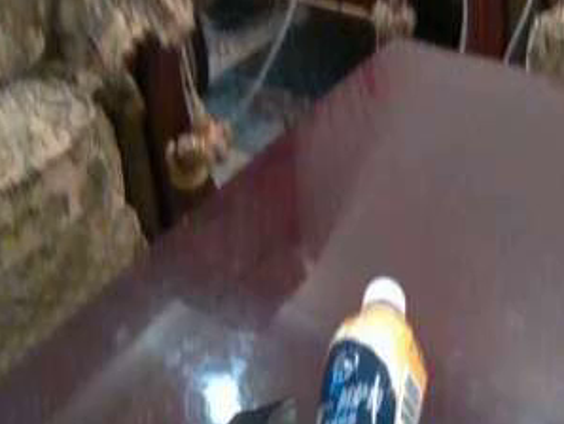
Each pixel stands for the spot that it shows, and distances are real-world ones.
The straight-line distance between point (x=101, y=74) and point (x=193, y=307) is 54 centimeters.
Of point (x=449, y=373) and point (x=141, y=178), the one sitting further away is point (x=141, y=178).
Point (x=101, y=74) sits 97 centimeters from the camera.
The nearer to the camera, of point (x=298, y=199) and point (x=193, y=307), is point (x=193, y=307).
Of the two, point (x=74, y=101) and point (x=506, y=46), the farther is point (x=506, y=46).
